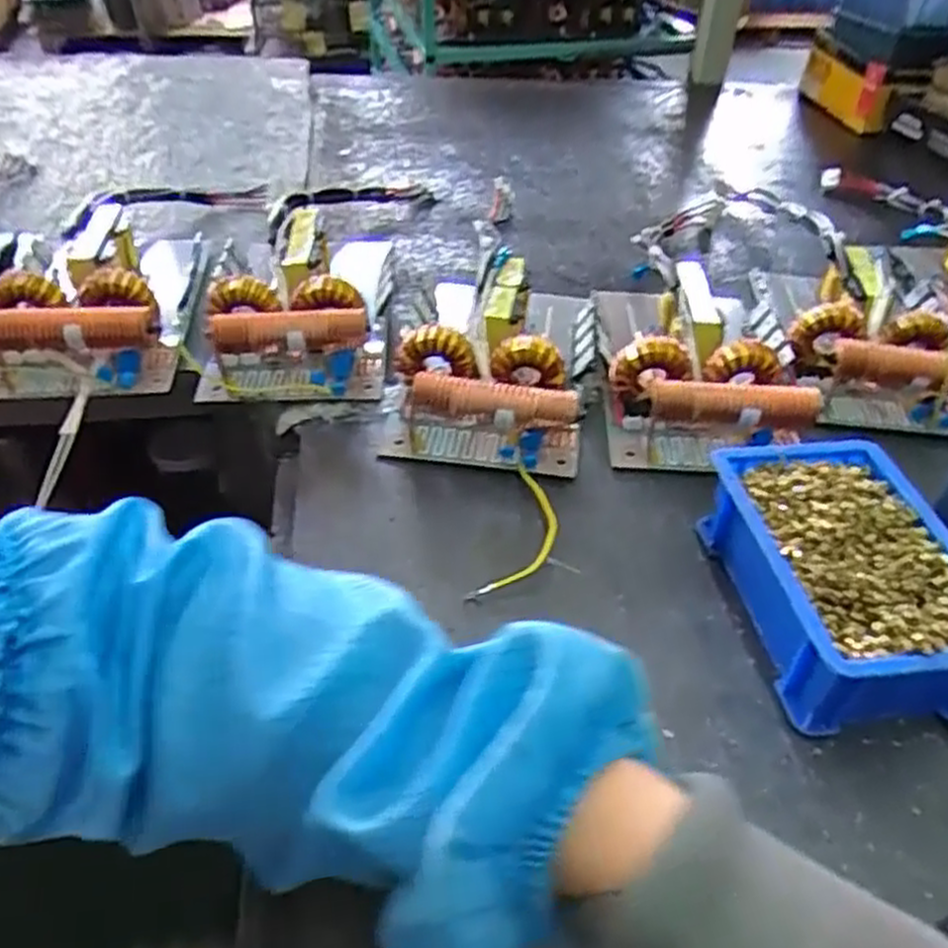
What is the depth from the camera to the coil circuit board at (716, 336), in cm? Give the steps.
Opposite edges: (712, 192), (712, 473)
Actual span across the line of sight ≈ 19.8 cm
Span in pixels = 473 - 192 = 281 px
Focal length ≈ 800 px
Distance from the camera = focal length × actual span / span in pixels = 800 × 19.8 / 281 = 56.4 cm
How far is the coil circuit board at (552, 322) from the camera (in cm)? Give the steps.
Opposite edges: (512, 256), (512, 470)
Actual span across the line of sight ≈ 15.2 cm
Span in pixels = 470 - 256 = 214 px
Distance from the camera = focal length × actual span / span in pixels = 800 × 15.2 / 214 = 56.8 cm
